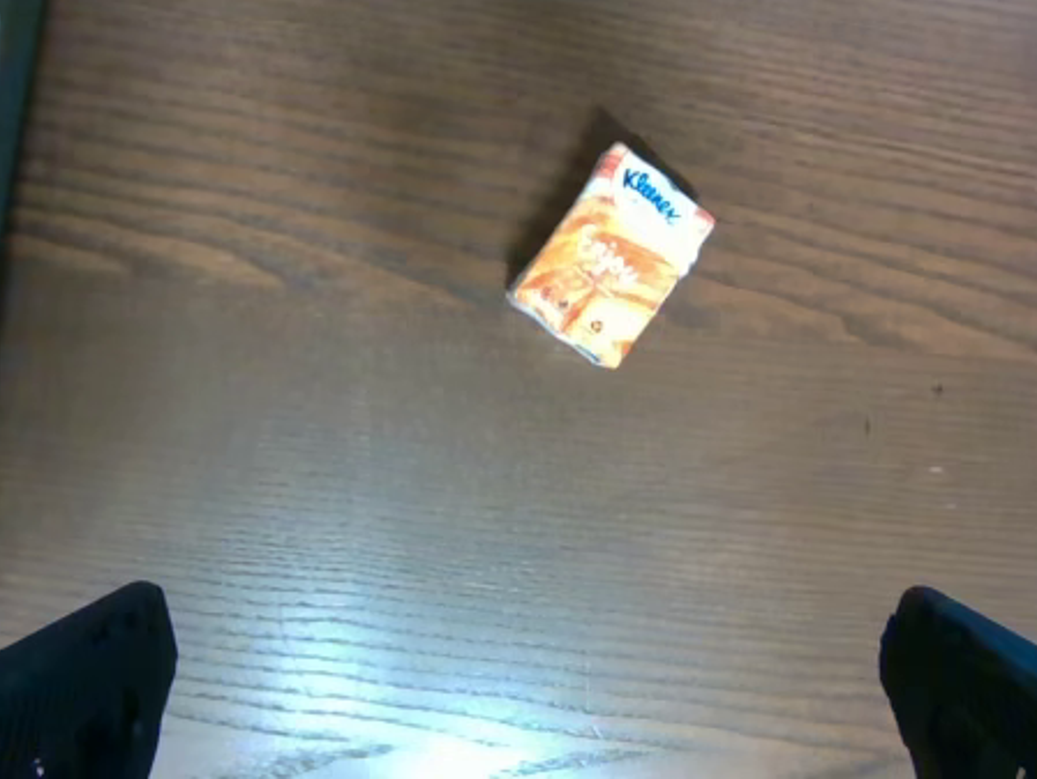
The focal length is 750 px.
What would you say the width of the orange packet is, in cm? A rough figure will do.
Approx. 5 centimeters
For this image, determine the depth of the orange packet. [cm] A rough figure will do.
Approx. 29 centimeters
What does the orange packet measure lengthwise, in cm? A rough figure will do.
Approx. 8 centimeters
